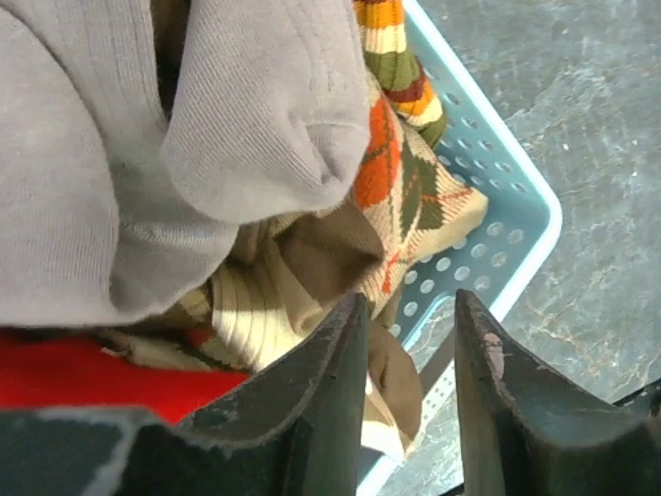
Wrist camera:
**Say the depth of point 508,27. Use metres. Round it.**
0.33

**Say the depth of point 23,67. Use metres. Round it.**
0.14

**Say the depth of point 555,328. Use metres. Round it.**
0.41

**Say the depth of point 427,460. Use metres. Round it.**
0.38

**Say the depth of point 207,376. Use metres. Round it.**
0.19

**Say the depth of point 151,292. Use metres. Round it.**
0.17

